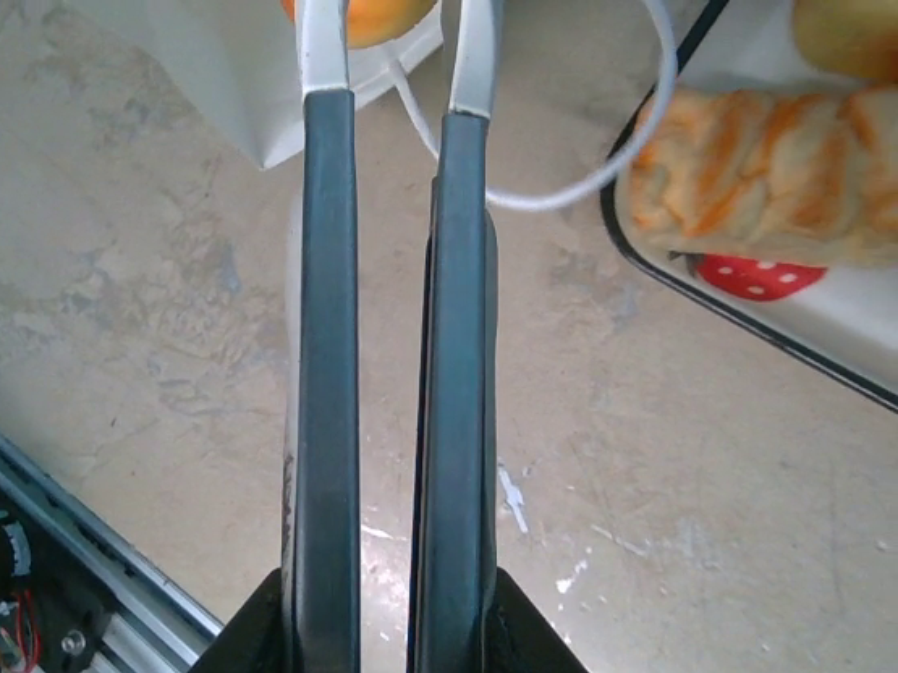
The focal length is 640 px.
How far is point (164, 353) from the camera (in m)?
0.398
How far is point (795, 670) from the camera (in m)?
0.253
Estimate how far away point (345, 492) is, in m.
0.078
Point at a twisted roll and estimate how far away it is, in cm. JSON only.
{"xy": [769, 162], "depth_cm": 22.6}
